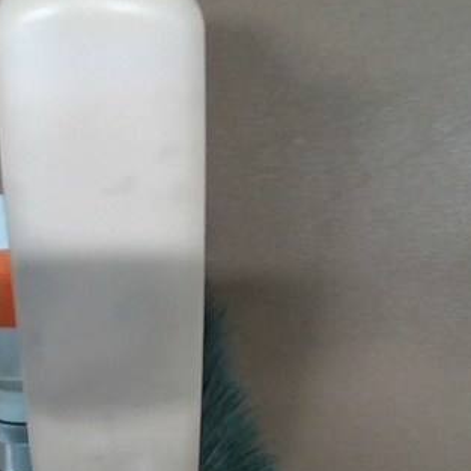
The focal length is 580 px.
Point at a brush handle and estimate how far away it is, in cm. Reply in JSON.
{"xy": [97, 47], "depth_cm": 10.0}
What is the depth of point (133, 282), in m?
0.116
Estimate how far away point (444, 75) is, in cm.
14.6
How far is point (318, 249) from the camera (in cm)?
15.6
